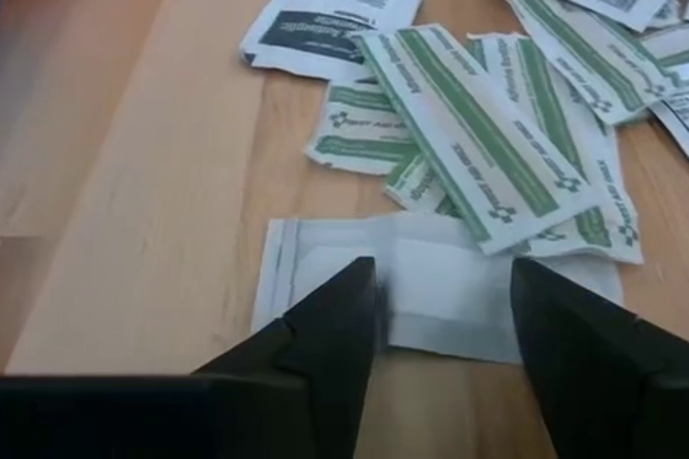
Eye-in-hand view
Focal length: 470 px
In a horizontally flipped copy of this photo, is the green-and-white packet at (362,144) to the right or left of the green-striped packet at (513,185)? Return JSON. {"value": "right"}
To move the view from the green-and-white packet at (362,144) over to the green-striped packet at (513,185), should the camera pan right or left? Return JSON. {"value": "right"}
